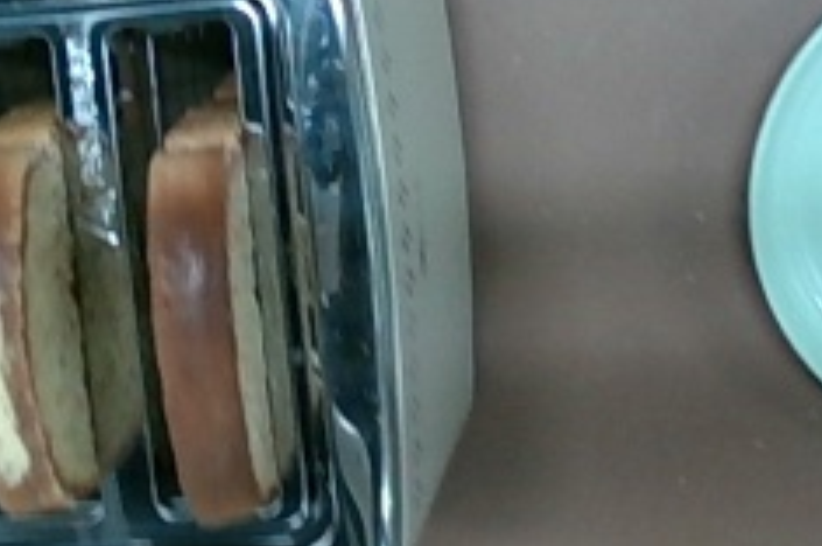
longest extent of the crusty bread slice near column 208, row 232	10.9 cm
the crusty bread slice near column 208, row 232 depth value	33.3 cm
